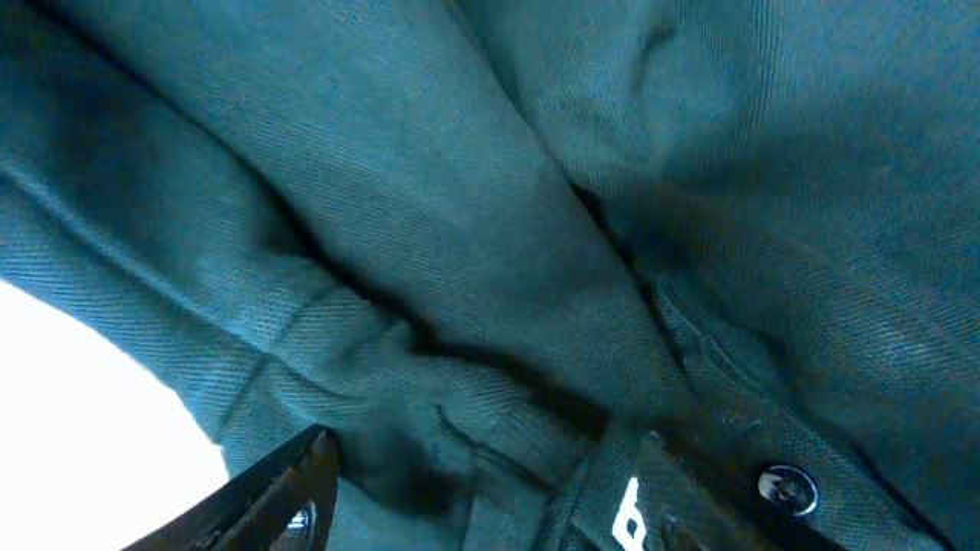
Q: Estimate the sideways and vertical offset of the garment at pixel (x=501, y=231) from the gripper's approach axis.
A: Right 0.3cm, up 3.4cm
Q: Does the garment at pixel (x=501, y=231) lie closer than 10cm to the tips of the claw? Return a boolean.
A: True
